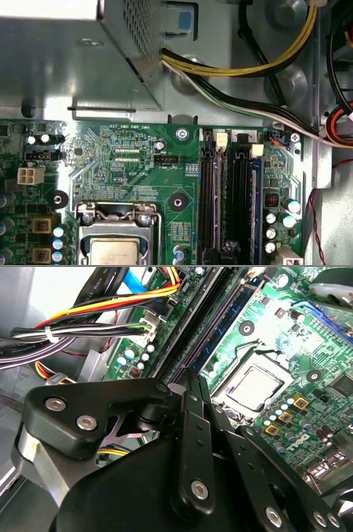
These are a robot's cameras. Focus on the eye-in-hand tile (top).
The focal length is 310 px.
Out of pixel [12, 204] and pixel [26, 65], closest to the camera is pixel [26, 65].
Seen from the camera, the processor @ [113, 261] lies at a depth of 7.5 inches.
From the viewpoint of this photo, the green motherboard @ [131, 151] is 7.9 inches away.
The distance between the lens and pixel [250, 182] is 7.1 inches.
